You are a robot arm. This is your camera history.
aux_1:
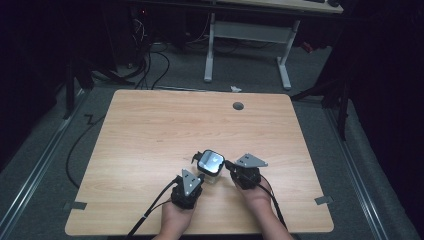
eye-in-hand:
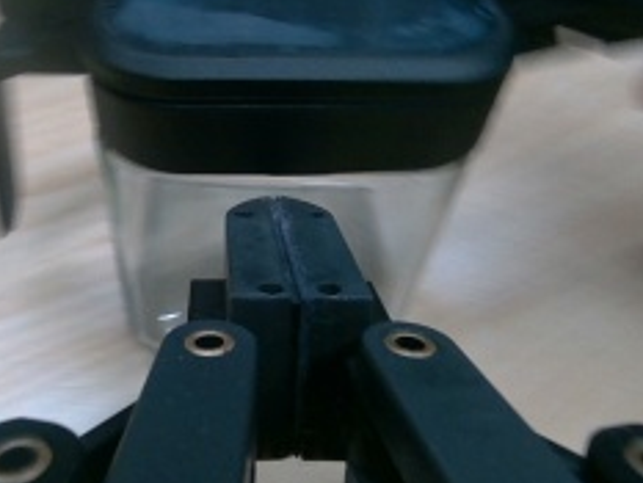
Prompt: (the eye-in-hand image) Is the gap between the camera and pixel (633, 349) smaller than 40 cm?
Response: Yep.

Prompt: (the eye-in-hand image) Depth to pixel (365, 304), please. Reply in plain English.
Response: It's roughly 8.1 cm from the lens.

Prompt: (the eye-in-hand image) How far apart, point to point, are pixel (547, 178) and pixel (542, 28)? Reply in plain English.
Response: Roughly 8.3 cm in a straight line.

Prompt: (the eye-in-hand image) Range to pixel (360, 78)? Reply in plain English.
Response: The camera is 10.2 cm from pixel (360, 78).

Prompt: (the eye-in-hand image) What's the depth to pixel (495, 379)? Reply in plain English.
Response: That's 16.6 cm.

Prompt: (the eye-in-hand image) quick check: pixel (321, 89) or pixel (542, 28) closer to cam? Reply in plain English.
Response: Pixel (321, 89) is the nearer one.

